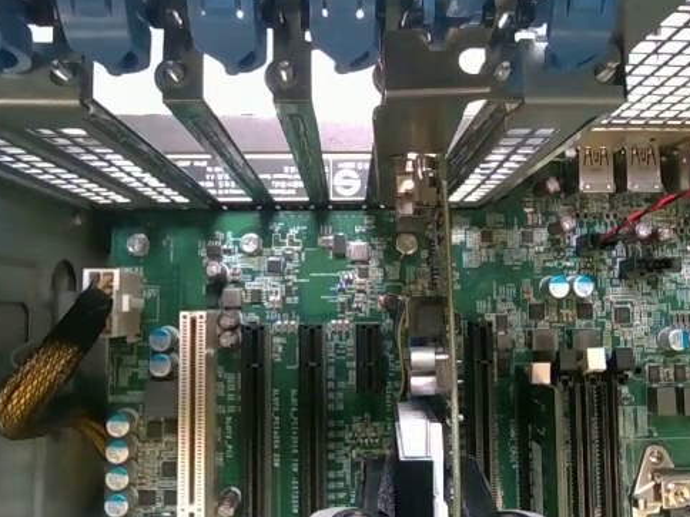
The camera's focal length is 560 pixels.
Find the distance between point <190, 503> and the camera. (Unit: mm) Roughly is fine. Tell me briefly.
I'd say 194 millimeters.
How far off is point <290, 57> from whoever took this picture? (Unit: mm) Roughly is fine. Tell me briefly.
Looks like 105 millimeters.
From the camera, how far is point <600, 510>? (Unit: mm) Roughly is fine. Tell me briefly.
Its depth is about 201 millimeters.
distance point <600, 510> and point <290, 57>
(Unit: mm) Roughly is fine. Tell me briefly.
Roughly 194 millimeters in a straight line.
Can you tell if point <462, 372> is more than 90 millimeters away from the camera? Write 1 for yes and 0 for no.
1
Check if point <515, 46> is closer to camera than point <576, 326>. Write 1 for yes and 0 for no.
1
